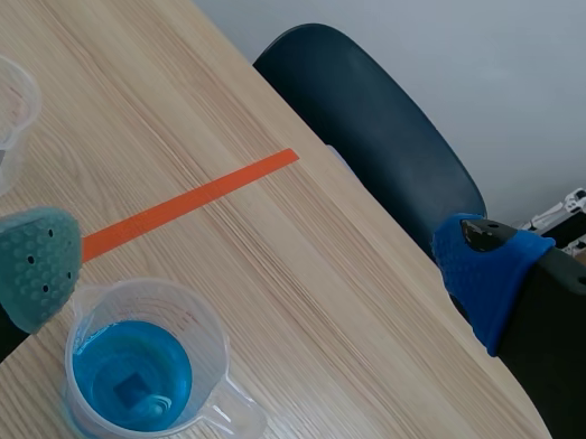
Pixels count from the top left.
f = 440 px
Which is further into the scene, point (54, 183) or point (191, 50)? Point (191, 50).
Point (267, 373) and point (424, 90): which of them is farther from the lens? Point (424, 90).
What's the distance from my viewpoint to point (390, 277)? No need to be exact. 52 centimeters.
